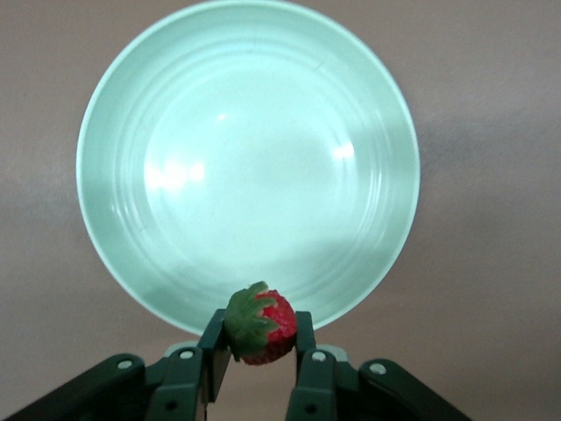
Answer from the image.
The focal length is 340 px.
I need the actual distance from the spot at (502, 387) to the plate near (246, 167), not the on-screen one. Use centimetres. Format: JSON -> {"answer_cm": 24.9}
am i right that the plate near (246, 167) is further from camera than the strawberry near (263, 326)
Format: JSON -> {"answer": true}
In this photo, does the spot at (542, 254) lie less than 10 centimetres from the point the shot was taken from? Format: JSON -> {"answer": false}
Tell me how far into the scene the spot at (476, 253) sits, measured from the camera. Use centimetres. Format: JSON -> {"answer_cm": 23.7}
